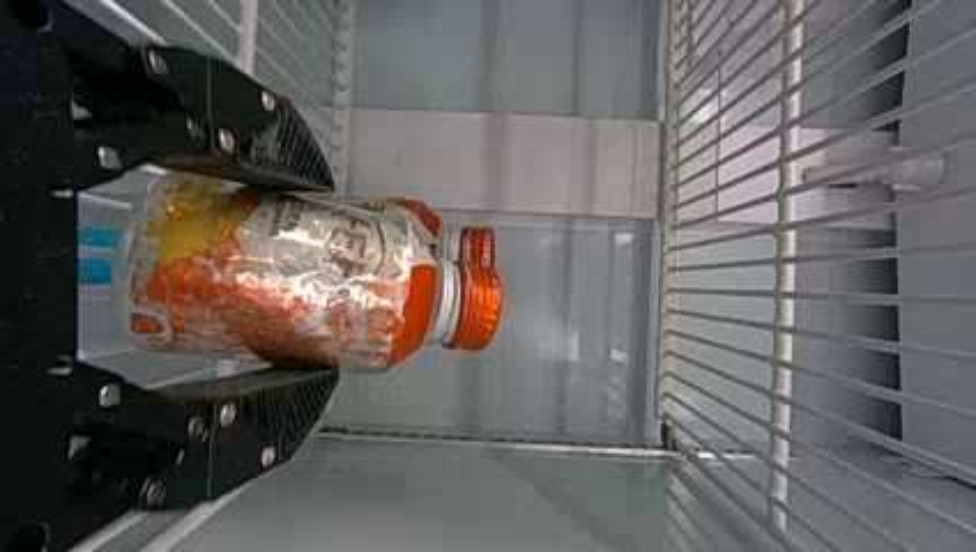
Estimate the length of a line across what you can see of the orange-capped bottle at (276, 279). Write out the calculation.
True size ~ 13.0 cm
Edges: (133, 255), (501, 317)
Apparent size = sqrt((501 - 133)**2 + (317 - 255)**2) = 373 px
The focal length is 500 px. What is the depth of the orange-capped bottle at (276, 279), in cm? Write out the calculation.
Depth = focal length * true size / apparent size = 500 * 13.0 / 373 = 17.4 cm
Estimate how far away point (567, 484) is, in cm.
32.8
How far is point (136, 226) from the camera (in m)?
0.152
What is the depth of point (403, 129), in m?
0.423
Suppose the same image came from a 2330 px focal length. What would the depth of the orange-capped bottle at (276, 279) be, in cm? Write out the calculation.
Depth = focal length * true size / apparent size = 2330 * 13.0 / 373 = 81.2 cm
